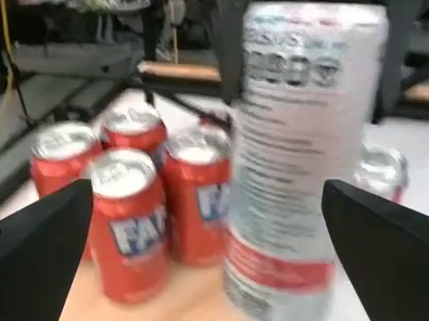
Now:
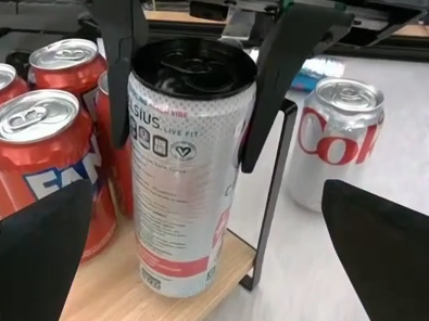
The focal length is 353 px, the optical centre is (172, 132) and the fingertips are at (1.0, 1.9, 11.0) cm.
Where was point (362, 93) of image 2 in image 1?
[388, 159]
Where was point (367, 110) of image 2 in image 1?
[393, 173]
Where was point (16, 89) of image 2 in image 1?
[94, 148]
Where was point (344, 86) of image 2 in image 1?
[372, 152]
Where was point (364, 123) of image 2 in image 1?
[391, 184]
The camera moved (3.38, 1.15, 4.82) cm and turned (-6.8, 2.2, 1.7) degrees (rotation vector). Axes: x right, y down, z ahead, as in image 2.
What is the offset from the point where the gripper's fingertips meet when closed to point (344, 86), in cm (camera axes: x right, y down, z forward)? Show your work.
Match in image 1: (372, 152)
Lens distortion: small
Corrected for the turn = (372, 152) rotated by (6.8, -2.2, -1.7) degrees = (355, 104)
Shift in y = 104 - 86 = 18 px
Pixels from centre = 104 - 132 = -28 px
Depth = (focal length * move down - pixels from centre * move ahead) / shift = (353 * 1.15 - (-28) * 4.82) / 18 = (405.95 - (-134.96)) / 18 = 540.91 / 18 = 30.1 cm
Right of the camera ~ 14.8 cm
Down from the camera ~ -4.0 cm
From the fingertips = (right, down, depth) - fingertips = (14.8, -4.0, 30.1) - (1.0, 1.9, 11.0) = (13.8, -5.9, 19.1) cm
Between the fingers? no
